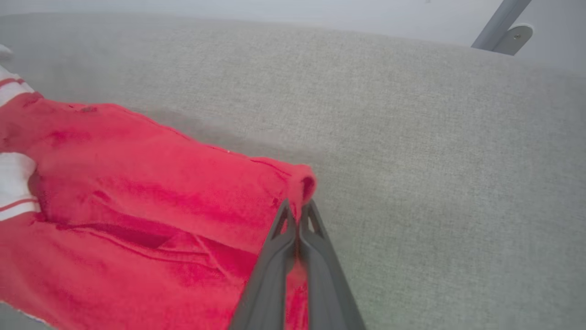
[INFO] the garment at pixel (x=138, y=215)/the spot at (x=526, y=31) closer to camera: The garment at pixel (x=138, y=215)
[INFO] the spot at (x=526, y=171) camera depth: 196 mm
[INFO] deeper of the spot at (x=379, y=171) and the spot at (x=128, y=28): The spot at (x=128, y=28)
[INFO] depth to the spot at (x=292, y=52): 265 mm
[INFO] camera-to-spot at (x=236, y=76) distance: 257 mm
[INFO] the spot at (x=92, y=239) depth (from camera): 167 mm
